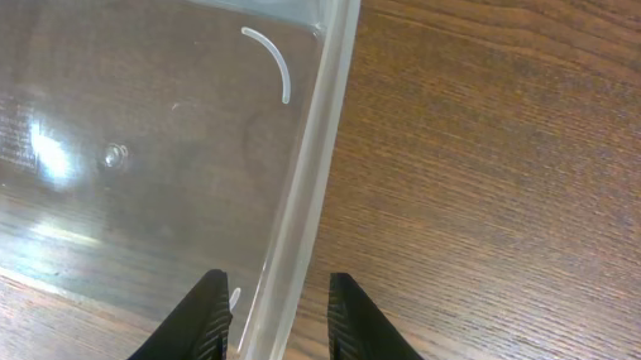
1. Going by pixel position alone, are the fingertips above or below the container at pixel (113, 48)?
below
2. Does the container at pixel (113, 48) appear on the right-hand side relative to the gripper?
no
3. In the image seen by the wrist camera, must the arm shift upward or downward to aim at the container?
up
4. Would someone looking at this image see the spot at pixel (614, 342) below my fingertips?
yes
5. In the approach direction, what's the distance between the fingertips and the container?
12.5 centimeters
